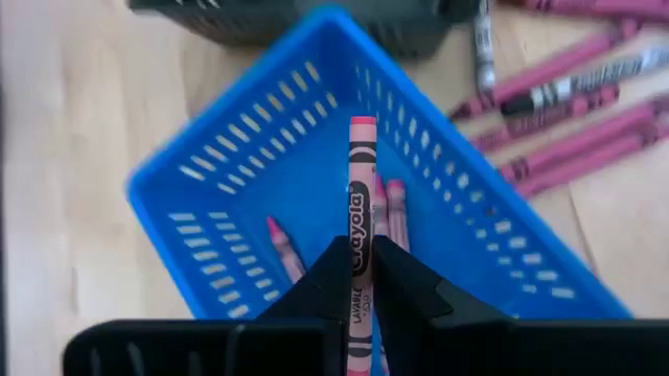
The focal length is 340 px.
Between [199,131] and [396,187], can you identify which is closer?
[199,131]

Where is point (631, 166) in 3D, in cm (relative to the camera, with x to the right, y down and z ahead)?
(13.1, -1.1, 14.6)

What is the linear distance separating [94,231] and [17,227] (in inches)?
2.45

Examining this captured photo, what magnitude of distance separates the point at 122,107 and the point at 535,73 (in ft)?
0.775

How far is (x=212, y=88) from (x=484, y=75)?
15.1cm

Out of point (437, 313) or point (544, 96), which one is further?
point (544, 96)

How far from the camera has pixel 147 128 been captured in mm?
207

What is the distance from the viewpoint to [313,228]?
0.569 ft

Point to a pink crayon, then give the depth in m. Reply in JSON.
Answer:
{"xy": [360, 198], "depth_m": 0.101}

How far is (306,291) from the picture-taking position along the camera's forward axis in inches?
2.66

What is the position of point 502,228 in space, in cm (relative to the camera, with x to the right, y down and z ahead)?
(6.0, 1.3, 12.1)

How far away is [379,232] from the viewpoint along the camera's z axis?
163mm

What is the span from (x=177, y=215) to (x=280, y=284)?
0.200 ft

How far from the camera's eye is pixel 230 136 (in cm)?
14.5

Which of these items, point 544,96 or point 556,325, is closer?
point 556,325

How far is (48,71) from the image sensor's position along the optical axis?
0.234 metres

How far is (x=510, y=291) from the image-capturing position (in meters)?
0.147

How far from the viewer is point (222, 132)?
14.0cm
